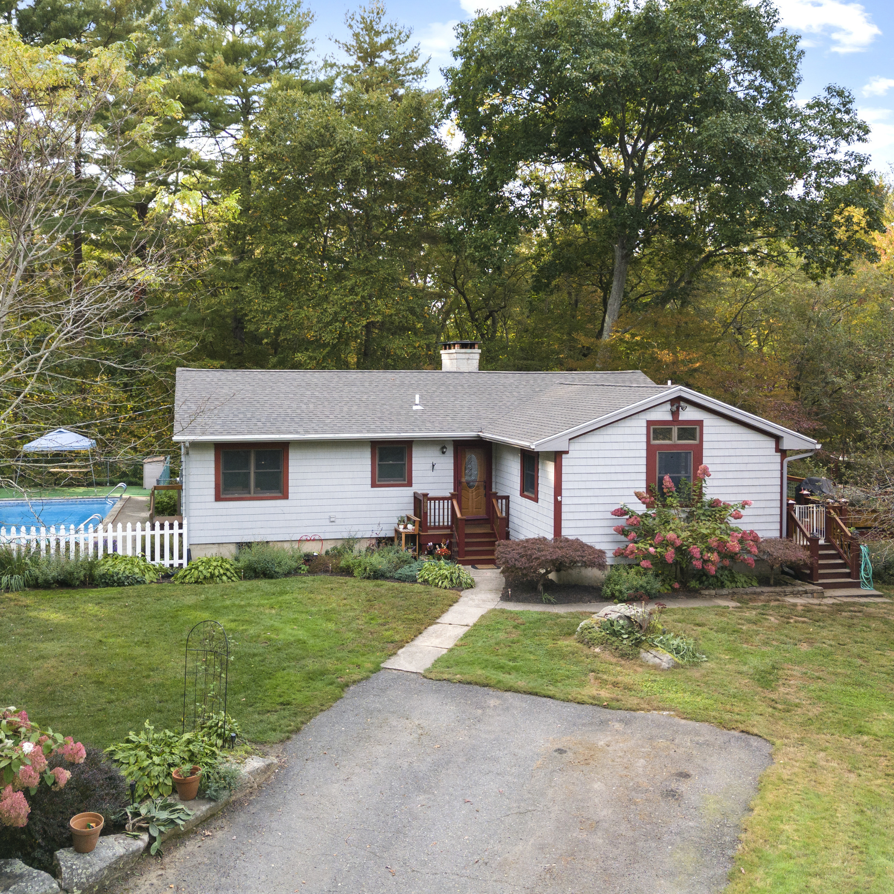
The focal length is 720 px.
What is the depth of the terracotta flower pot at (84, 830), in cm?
515.2
